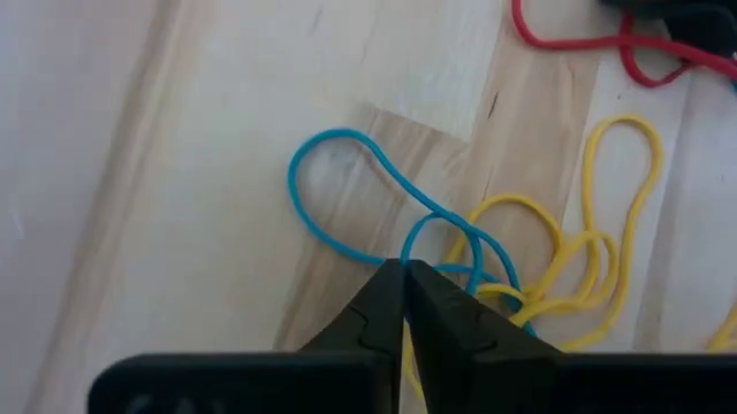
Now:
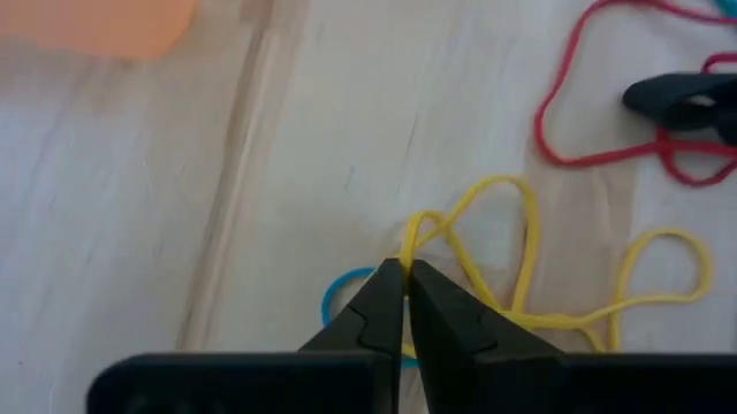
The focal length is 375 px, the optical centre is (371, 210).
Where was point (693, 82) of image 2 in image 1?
out of view
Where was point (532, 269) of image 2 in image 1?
[497, 145]
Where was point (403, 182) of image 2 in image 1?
[377, 39]
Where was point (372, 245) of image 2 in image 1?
[340, 101]
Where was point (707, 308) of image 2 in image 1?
[642, 198]
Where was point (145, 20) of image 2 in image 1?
out of view
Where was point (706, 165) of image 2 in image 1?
[658, 67]
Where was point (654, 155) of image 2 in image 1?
[615, 49]
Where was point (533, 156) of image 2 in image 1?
[508, 35]
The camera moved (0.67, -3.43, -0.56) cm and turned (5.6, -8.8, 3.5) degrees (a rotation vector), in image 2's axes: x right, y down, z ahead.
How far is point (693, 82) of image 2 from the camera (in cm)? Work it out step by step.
Same point in image 1: out of view, so can't triangulate
Depth ≈ 12.4 cm
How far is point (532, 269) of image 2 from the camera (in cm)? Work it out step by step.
Same point in image 1: (497, 145)
Lens distortion: small
Corrected for the turn = (497, 145) rotated by (-5.6, 8.8, -3.5) degrees = (559, 170)
Parallax in y = 170 − 269 = -99 px
Pixels from centre = 170 − 210 = -40 px
Depth = (focal length × move down − pixels from centre × move ahead) / parallax = (375 × (-3.43) − (-40) × (-0.56)) / (-99) = (-1286.25 − 22.4) / (-99) = -1308.65 / (-99) = 13.2 cm
